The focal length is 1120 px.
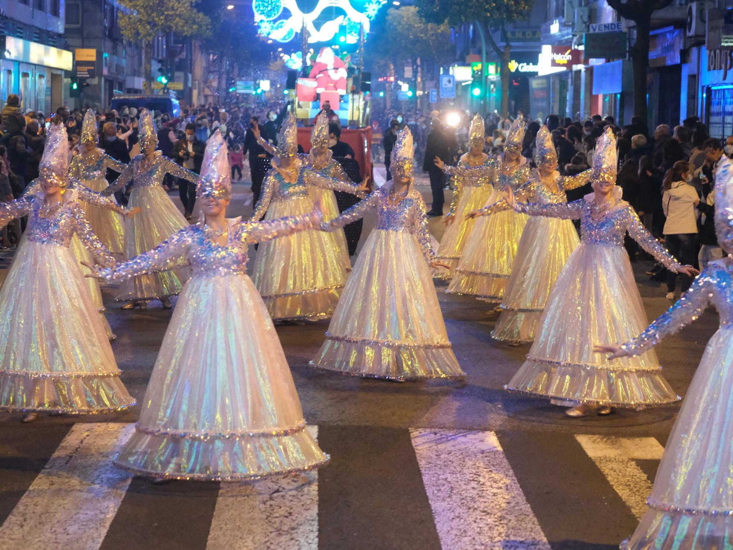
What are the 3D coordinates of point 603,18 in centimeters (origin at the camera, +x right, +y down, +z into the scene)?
(879, -953, 4159)

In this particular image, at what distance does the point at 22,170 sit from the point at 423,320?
1239 centimetres

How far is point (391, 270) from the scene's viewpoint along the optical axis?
9.74 meters

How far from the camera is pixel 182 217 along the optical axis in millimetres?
13502

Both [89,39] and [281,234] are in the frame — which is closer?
[281,234]

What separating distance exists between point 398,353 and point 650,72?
28849 mm

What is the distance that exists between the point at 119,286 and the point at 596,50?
2059 cm

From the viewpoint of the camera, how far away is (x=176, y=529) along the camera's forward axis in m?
6.08

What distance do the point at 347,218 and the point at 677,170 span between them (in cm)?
676

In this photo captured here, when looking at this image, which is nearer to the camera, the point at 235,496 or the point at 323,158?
the point at 235,496

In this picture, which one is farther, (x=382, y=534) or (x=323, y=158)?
(x=323, y=158)

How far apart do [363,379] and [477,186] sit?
6527 millimetres

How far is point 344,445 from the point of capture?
25.7 feet

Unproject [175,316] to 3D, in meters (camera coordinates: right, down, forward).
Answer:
(-1.17, 0.26, 6.81)

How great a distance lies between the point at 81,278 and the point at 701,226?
940 cm

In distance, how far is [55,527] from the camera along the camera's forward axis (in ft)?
19.9

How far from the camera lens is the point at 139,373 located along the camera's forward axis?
9.93 m

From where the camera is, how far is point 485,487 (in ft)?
22.8

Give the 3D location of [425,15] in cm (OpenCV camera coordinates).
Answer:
(288, -1259, 5430)

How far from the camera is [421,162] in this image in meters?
44.0

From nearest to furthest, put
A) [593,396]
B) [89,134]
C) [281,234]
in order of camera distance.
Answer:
[281,234], [593,396], [89,134]

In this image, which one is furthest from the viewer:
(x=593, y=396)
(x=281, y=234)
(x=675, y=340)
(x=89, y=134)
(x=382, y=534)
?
(x=89, y=134)

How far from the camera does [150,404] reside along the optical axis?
6729mm
